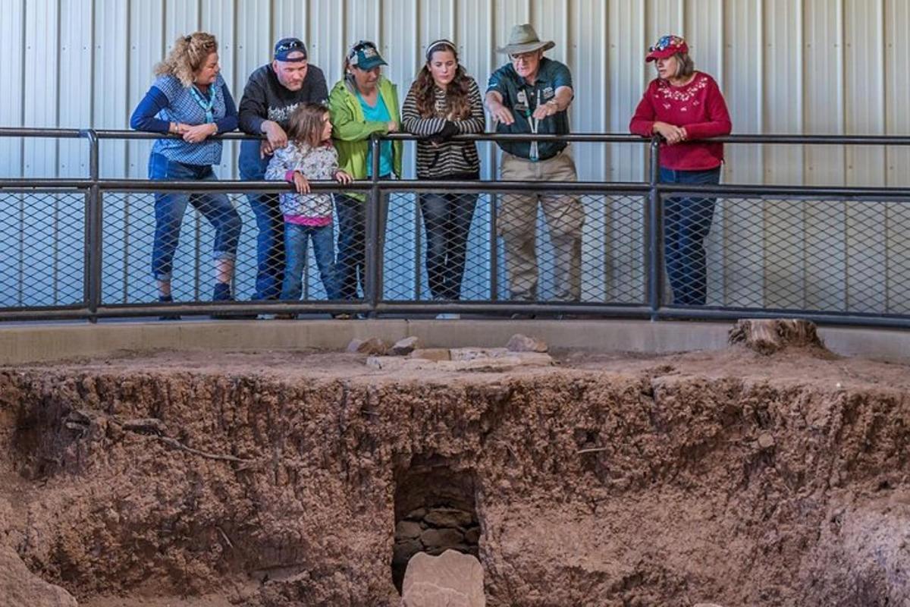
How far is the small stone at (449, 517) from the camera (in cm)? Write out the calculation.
Edges: (424, 516), (476, 520)
Actual size ≈ 30.3 cm
Size in the image = √((476 − 424)² + (520 − 516)²) = 52 px
Focal length ≈ 2720 px
Depth = focal length × actual size / size in the image = 2720 × 30.3 / 52 = 1584.9 cm
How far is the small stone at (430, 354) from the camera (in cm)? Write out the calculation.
Edges: (409, 355), (450, 355)
Actual size ≈ 23.6 cm
Size in the image = 450 − 409 = 41 px
Depth = focal length × actual size / size in the image = 2720 × 23.6 / 41 = 1565.7 cm
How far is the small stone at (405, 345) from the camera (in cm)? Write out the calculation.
Edges: (390, 354), (418, 340)
Actual size ≈ 18.6 cm
Size in the image = √((418 − 390)² + (354 − 340)²) = 31 px
Depth = focal length × actual size / size in the image = 2720 × 18.6 / 31 = 1632.0 cm
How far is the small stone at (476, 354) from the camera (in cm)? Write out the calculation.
Edges: (450, 355), (510, 351)
Actual size ≈ 34.4 cm
Size in the image = √((510 − 450)² + (355 − 351)²) = 60 px
Depth = focal length × actual size / size in the image = 2720 × 34.4 / 60 = 1559.5 cm
